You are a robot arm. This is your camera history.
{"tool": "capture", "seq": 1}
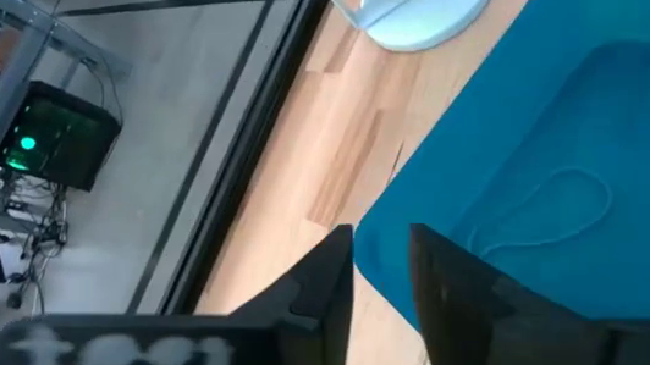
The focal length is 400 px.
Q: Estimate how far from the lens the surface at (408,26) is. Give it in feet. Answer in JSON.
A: {"answer_ft": 1}
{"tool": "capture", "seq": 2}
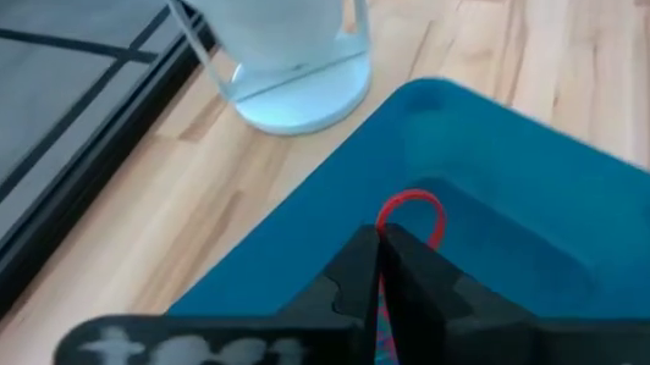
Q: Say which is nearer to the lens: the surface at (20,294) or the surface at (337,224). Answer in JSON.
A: {"answer": "surface at (337,224)"}
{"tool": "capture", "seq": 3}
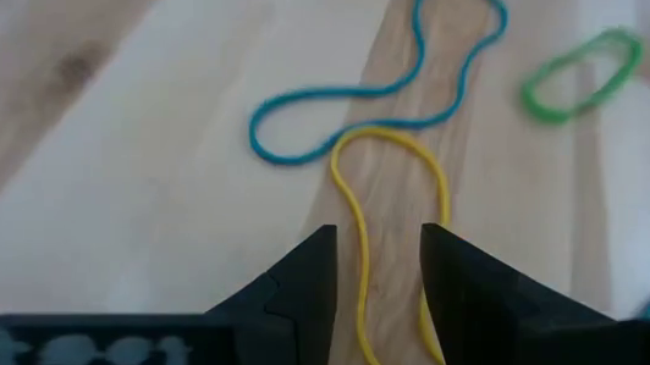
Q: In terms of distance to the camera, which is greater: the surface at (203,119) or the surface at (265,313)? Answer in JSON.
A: {"answer": "surface at (203,119)"}
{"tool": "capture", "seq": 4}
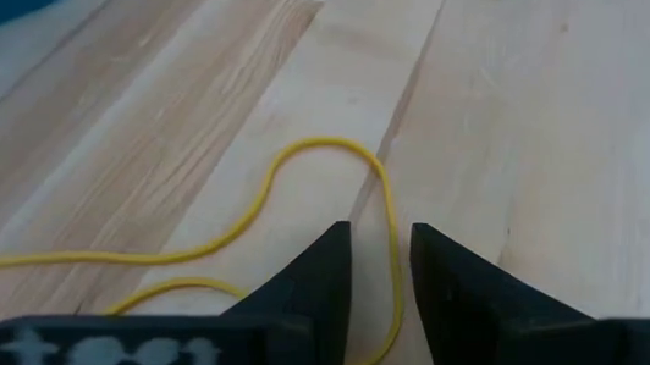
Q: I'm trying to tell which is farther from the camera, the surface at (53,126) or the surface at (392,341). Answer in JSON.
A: {"answer": "surface at (53,126)"}
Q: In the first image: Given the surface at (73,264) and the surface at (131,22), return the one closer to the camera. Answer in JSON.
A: {"answer": "surface at (73,264)"}
